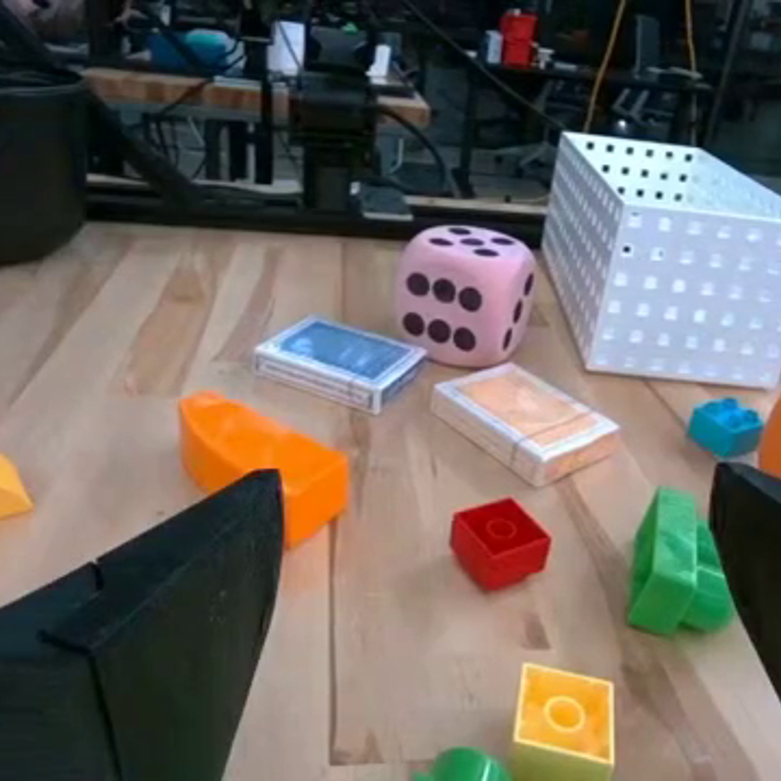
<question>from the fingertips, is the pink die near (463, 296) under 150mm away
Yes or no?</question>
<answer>no</answer>
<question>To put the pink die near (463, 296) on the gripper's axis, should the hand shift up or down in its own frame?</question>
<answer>down</answer>
